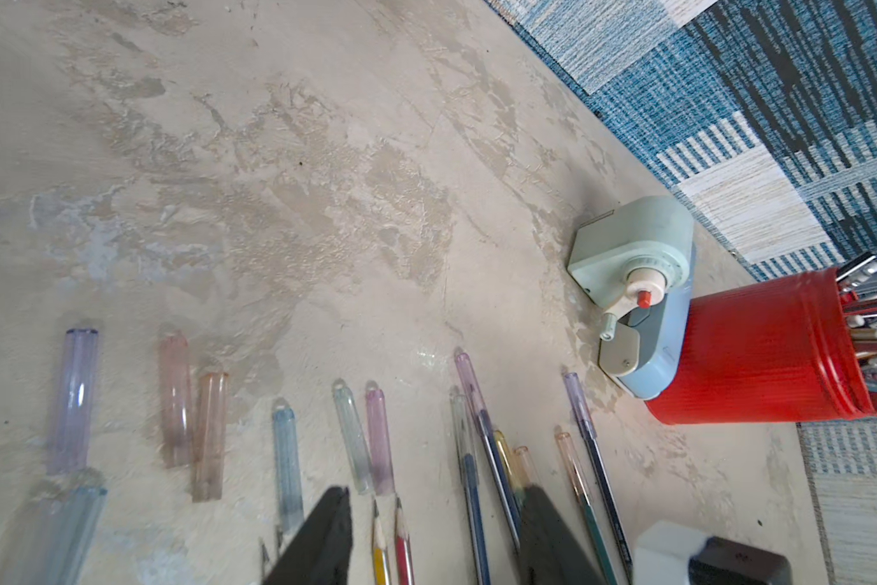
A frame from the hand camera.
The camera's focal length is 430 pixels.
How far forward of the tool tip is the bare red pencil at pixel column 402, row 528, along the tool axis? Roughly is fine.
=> 7 cm
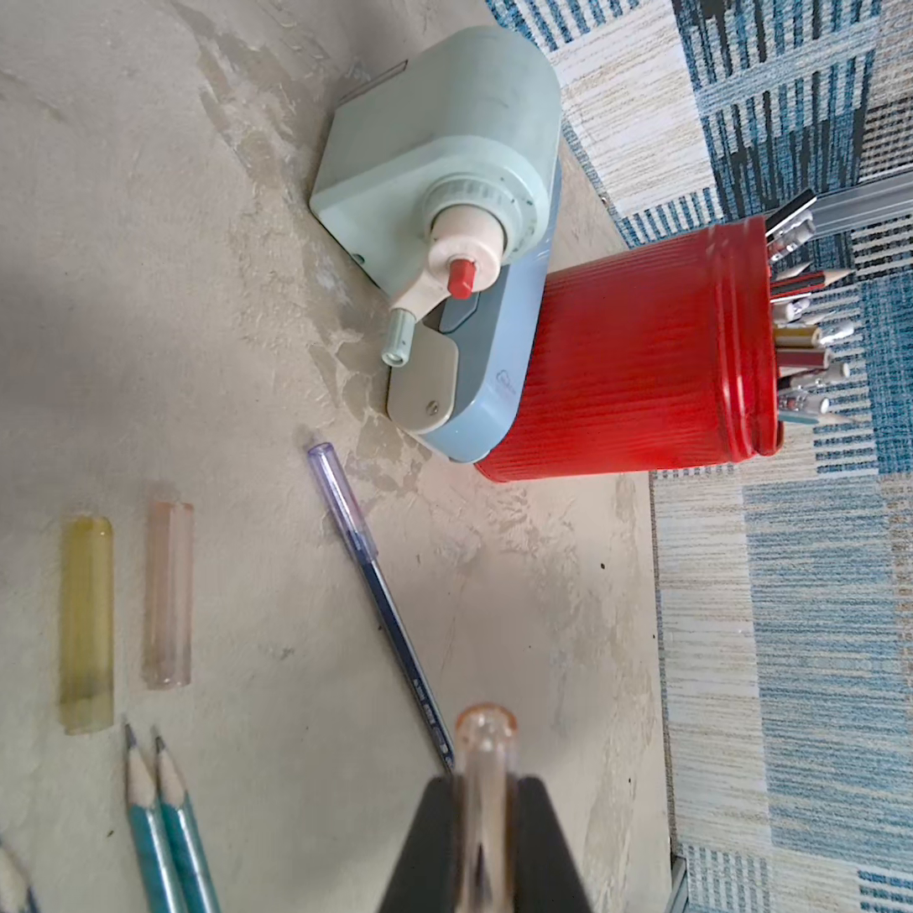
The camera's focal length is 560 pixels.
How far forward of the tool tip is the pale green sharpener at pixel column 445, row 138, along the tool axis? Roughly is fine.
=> 15 cm
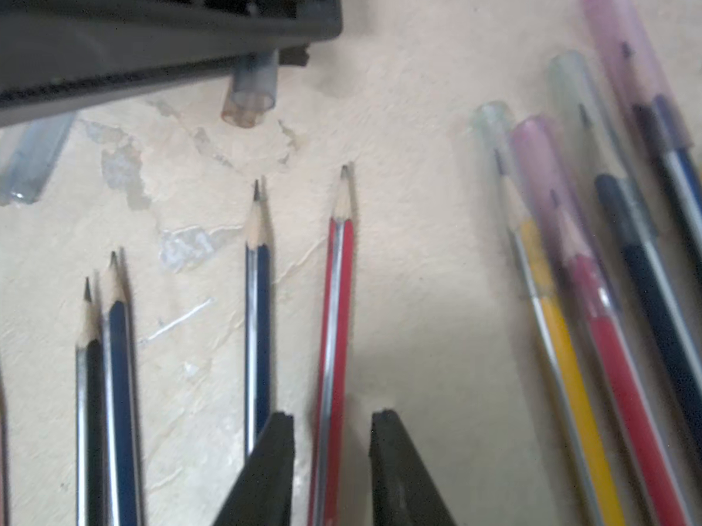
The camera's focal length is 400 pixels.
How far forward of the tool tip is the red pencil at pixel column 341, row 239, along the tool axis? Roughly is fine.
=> 4 cm
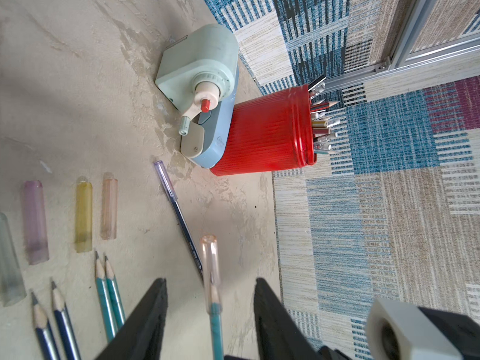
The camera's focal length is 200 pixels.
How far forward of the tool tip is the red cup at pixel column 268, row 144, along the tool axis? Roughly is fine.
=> 18 cm
